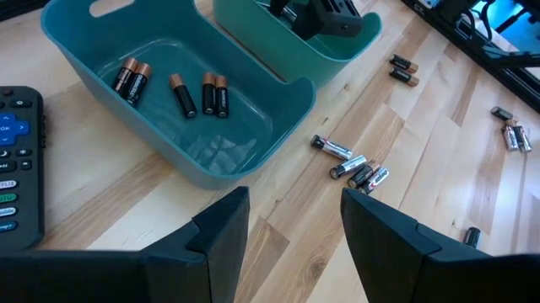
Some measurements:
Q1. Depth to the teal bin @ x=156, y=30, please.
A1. 30.0 centimetres

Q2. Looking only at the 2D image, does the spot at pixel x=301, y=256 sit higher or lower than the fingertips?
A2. lower

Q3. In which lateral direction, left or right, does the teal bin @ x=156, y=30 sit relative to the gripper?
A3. left

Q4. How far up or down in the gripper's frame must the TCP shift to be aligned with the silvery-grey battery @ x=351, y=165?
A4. down by 6.6 centimetres

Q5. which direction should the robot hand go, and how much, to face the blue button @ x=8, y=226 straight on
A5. left by 19.1 centimetres; down by 5.5 centimetres

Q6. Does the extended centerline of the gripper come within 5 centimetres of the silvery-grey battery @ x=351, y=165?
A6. no

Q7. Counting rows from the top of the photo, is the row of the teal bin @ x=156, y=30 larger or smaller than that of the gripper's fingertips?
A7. smaller

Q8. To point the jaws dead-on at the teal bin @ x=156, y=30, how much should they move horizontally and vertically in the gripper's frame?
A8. left by 13.9 centimetres; up by 8.2 centimetres

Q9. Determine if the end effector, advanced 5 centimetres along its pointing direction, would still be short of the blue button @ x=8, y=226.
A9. yes

